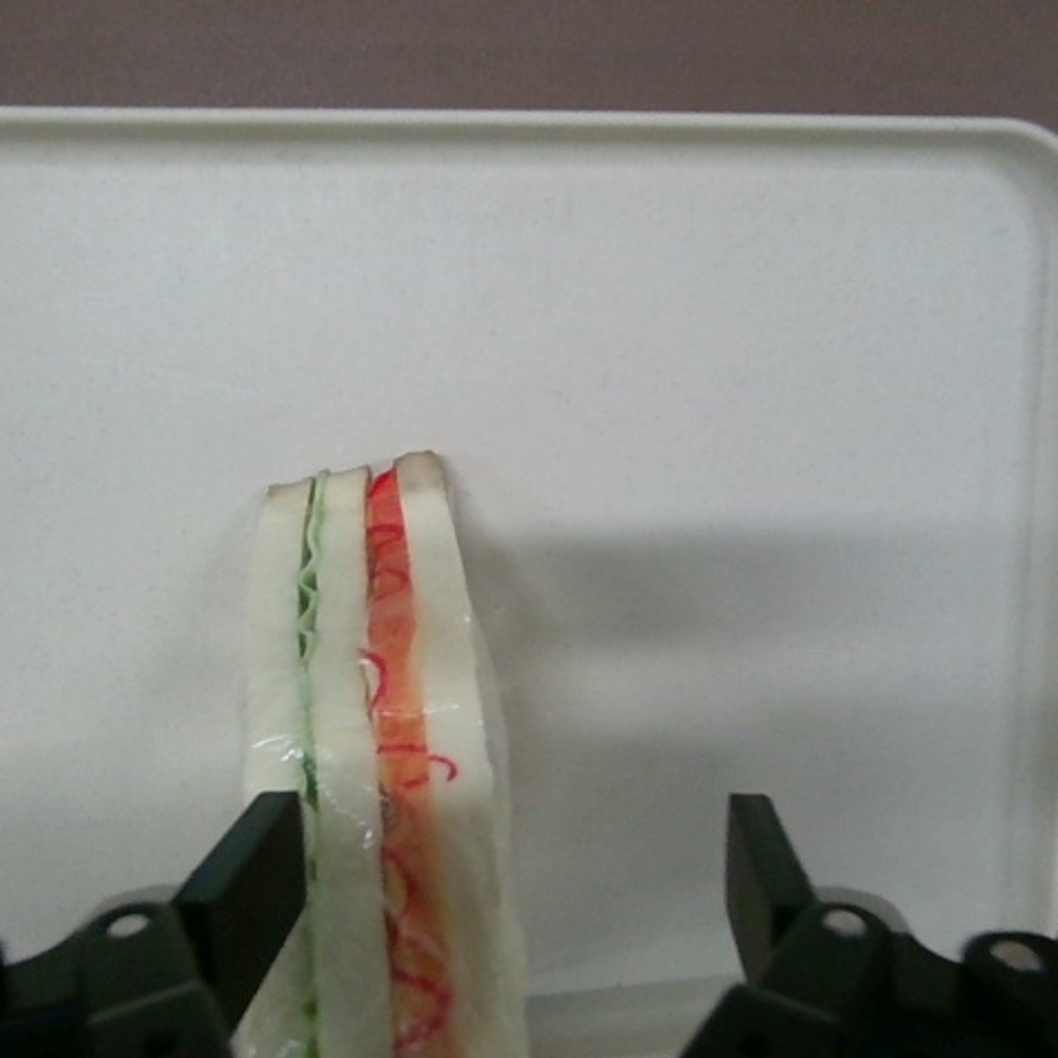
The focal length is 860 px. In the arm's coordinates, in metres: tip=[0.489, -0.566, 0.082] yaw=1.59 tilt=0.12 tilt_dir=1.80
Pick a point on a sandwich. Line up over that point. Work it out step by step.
Sandwich: pixel (382, 779)
Going straight down, the gripper lands at: (506, 693)
Gap right in the image: about -0.025 m
Gap up in the image: about 0.011 m (measured parallel to the ground, though from here the point appears below the landing spot)
Image right, in the arm's axes = (cos(yaw), sin(yaw)) = (cos(1.59), sin(1.59)) = (-0.019, 1.000)
Image up, in the arm's axes = (-sin(yaw), cos(yaw)) = (-1.000, -0.019)
Move = gap right * image right + gap up * image up = -0.025 * (-0.019, 1.000) + 0.011 * (-1.000, -0.019) = (-0.011, -0.025) m
Goal = tip + move = (0.489, -0.566) + (-0.011, -0.025) = (0.478, -0.591) m
Length of the move = sqrt((-0.011)^2 + (-0.025)^2) = 0.027 m
Lined up before the move (within 0.02 m)? 0.027 >= 0.02, so no
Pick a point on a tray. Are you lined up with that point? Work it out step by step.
Tray: pixel (757, 336)
Going straight down, the gripper lands at: (506, 693)
Gap right in the image: about 0.070 m
Gap up in the image: about 0.098 m
Image right, in the arm's axes = (cos(yaw), sin(yaw)) = (cos(1.59), sin(1.59)) = (-0.019, 1.000)
Image up, in the arm's axes = (-sin(yaw), cos(yaw)) = (-1.000, -0.019)
Move = gap right * image right + gap up * image up = 0.070 * (-0.019, 1.000) + 0.098 * (-1.000, -0.019) = (-0.099, 0.068) m
Goal = tip + move = (0.489, -0.566) + (-0.099, 0.068) = (0.390, -0.498) m
Length of the move = sqrt((-0.099)^2 + 0.068^2) = 0.120 m
Lined up (within 0.02 m)? 0.120 >= 0.02, so no
